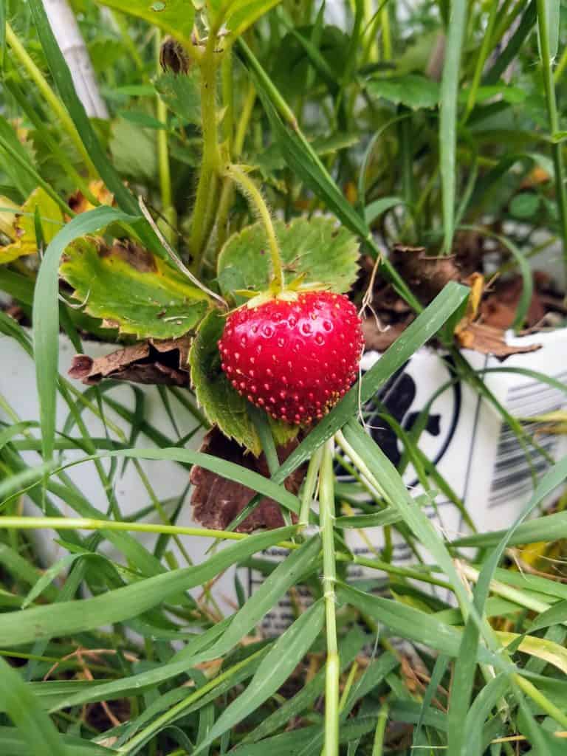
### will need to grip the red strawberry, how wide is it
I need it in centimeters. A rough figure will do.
3 cm.

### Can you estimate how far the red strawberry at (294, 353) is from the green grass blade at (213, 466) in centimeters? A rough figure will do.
3 cm.

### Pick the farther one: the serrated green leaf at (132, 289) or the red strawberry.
The serrated green leaf.

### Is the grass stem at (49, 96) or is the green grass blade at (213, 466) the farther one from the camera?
The grass stem.

